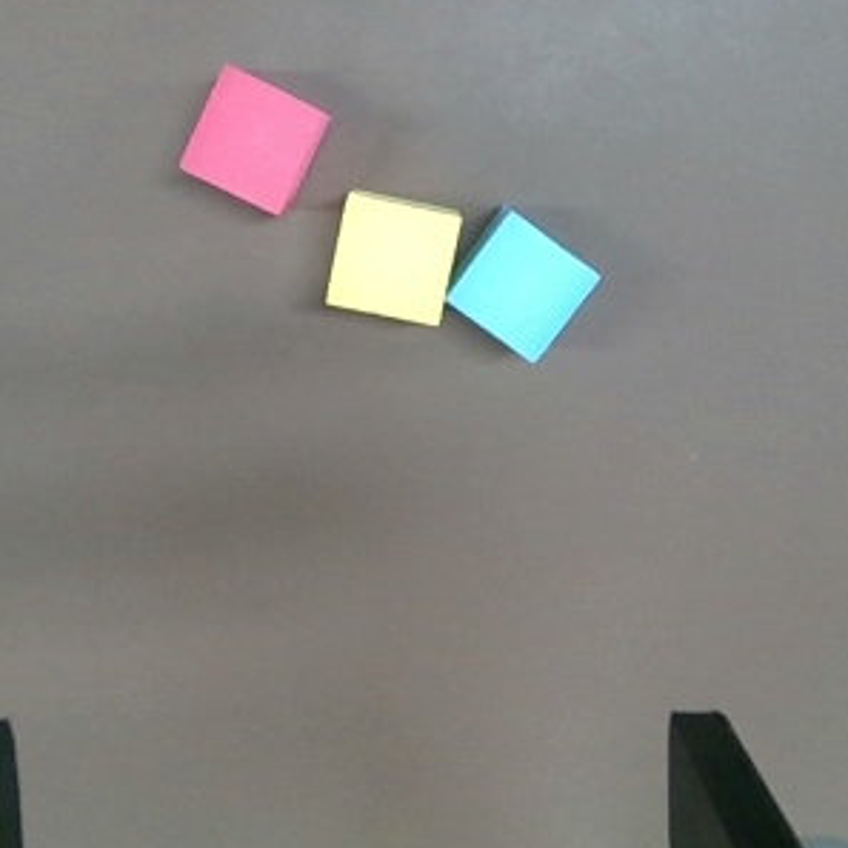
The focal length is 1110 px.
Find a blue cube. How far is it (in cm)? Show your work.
Location: (521, 286)
Edge pixels: (473, 251), (568, 319)
Size in the image = sqrt((568 - 473)^2 + (319 - 251)^2) = 117 px
Actual size: about 6.3 cm
Depth = focal length * actual size / size in the image = 1110 * 6.3 / 117 = 59.8 cm
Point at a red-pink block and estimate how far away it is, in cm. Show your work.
Location: (255, 141)
Edge pixels: (200, 115), (305, 165)
Size in the image = sqrt((305 - 200)^2 + (165 - 115)^2) = 116 px
Actual size: about 6.1 cm
Depth = focal length * actual size / size in the image = 1110 * 6.1 / 116 = 58.4 cm
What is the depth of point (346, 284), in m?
0.59
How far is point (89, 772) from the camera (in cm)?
70.4
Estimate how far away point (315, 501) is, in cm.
67.0
